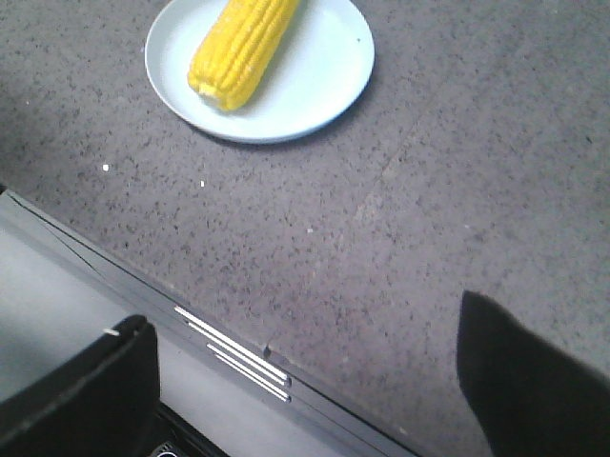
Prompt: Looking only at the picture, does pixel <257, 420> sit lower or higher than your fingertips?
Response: lower

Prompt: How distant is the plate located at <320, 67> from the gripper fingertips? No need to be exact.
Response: around 13in

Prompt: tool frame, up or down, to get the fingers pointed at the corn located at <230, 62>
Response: up

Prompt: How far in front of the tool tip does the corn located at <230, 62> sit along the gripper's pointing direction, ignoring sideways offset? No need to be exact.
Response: around 10in

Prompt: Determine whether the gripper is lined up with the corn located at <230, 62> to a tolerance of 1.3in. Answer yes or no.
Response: no

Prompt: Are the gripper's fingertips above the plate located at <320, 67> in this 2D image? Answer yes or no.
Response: no

